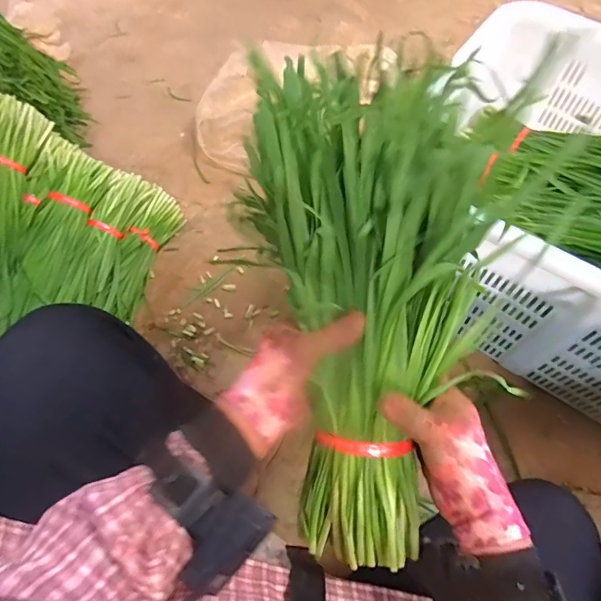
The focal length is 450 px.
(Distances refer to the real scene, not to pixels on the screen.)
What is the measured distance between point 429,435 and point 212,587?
0.616 feet

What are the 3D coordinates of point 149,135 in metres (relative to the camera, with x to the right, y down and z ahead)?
(-0.383, -0.416, 1.140)

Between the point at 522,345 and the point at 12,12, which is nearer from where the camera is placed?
the point at 522,345

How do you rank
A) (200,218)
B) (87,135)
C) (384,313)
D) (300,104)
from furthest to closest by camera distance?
(87,135) > (200,218) > (300,104) > (384,313)

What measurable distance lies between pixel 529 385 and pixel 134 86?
47.79 inches

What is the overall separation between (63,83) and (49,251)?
2.013ft

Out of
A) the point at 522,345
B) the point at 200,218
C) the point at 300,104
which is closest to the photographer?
the point at 300,104

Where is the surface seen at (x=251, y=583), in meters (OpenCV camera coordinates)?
(-0.041, 0.237, 0.376)

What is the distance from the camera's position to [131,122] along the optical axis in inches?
45.74

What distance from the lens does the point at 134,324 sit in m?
0.879

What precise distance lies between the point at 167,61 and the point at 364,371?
125.3 cm

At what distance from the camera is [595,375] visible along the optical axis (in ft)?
2.168

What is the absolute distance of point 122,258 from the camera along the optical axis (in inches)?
34.41

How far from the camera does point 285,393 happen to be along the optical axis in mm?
364

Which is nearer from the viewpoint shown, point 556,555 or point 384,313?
point 384,313

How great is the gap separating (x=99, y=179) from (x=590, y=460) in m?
1.009

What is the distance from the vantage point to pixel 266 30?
127.8 cm

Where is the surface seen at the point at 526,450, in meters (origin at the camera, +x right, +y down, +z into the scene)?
(0.383, 0.253, 0.763)

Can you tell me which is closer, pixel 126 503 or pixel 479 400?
pixel 126 503

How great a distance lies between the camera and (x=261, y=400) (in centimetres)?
35.6

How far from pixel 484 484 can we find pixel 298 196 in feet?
0.892

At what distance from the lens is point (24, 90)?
0.949 metres

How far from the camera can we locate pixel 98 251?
0.835 m
